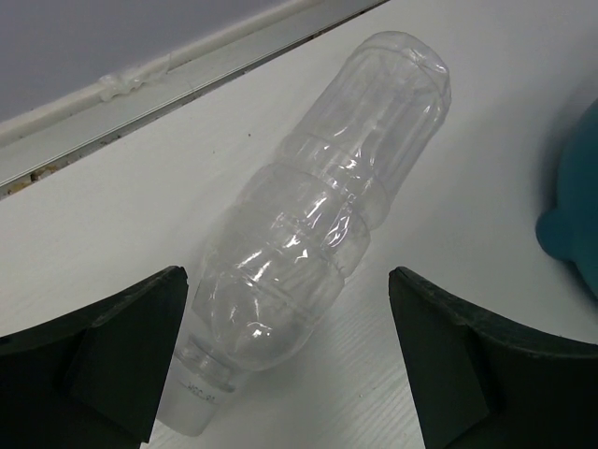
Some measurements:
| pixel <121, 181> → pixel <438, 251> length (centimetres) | 19 |
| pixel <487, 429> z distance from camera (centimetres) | 7 |
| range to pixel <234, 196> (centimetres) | 20 |
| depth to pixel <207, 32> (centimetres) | 24 |
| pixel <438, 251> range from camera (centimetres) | 22 |
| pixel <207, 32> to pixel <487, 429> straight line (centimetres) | 25 |
